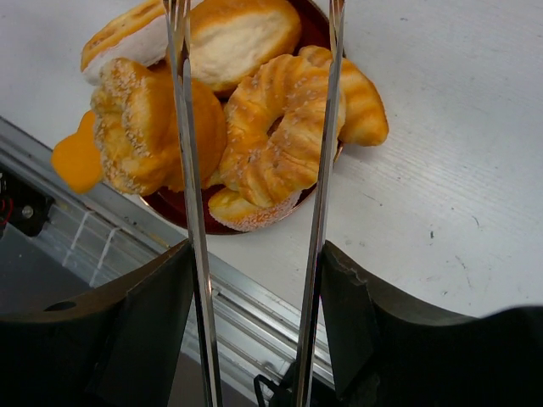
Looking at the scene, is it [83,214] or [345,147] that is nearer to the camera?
[345,147]

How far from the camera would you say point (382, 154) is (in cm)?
36.6

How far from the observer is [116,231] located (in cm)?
46.5

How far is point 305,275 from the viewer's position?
1.291 ft

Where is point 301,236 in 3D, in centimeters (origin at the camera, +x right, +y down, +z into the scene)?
(3.5, 3.3, 39.3)

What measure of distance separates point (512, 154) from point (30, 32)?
2.126 feet

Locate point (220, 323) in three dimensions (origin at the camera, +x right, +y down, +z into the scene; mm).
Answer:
(-67, 149, 428)

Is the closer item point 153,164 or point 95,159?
point 153,164

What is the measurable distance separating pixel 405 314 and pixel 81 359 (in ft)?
0.208

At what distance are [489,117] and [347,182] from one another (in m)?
0.157

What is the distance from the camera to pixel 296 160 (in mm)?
278

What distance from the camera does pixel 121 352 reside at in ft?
0.246

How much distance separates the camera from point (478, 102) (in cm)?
33.9

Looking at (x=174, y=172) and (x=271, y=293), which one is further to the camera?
(x=271, y=293)

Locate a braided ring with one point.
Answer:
(281, 145)

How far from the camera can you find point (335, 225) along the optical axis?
38.2 cm

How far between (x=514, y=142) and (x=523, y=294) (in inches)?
6.15

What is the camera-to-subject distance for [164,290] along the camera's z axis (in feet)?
0.337
